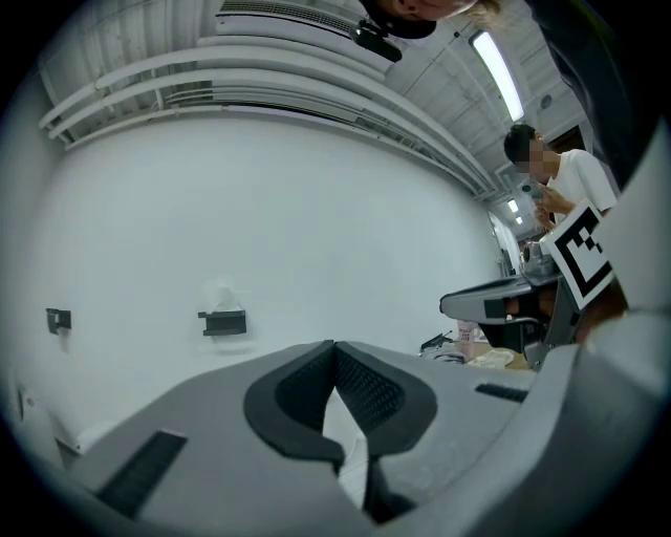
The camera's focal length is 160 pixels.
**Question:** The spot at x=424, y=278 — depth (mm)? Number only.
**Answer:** 1115

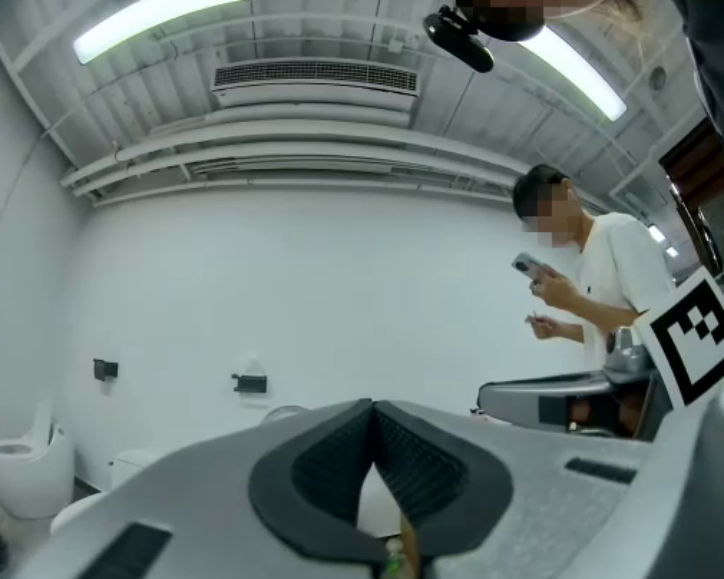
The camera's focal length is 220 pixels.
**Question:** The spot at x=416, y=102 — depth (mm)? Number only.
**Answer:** 1352

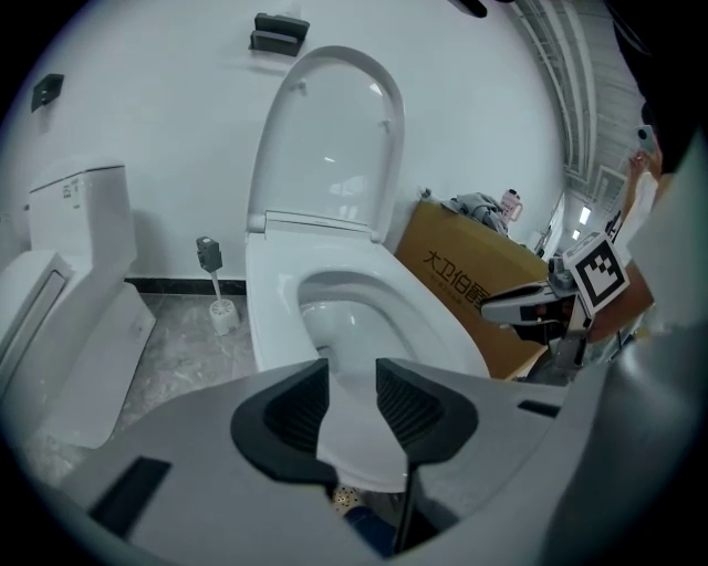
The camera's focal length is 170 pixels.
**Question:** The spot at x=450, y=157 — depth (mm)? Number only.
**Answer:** 701

